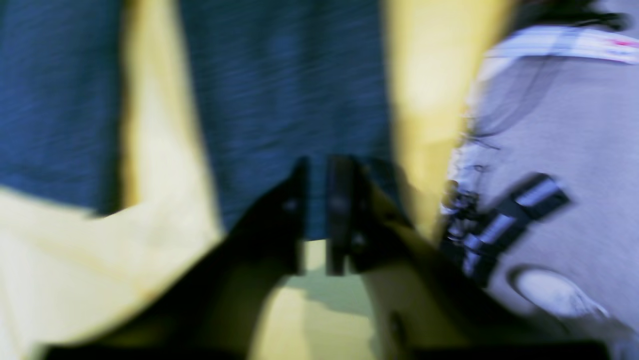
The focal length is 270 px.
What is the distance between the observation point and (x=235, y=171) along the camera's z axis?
0.506 feet

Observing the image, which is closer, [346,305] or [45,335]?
[346,305]

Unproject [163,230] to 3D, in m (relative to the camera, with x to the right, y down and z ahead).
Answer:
(-0.105, 0.031, 0.177)

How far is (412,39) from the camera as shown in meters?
0.116

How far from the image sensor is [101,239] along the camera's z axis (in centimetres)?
19.3

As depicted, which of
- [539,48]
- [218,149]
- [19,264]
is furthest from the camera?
[19,264]

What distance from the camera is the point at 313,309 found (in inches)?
6.40

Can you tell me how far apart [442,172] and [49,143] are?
0.253 metres

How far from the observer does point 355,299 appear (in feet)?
0.504

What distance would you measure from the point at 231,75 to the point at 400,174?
100 mm

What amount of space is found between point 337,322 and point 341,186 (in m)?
0.104

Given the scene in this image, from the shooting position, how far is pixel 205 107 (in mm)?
149

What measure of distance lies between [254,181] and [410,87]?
0.094 m

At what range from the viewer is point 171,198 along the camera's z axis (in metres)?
0.170

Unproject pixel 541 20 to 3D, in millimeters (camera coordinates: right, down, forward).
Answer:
(85, -63, 104)

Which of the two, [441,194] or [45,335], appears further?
[45,335]

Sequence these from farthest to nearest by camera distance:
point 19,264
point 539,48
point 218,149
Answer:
point 19,264
point 218,149
point 539,48

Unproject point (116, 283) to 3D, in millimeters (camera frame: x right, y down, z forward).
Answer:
(-155, 75, 199)

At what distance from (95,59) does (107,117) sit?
0.034 meters

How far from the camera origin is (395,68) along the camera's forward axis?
121mm

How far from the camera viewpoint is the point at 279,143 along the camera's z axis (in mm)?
144

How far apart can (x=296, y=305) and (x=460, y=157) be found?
124 mm

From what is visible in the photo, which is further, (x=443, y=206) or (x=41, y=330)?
(x=41, y=330)
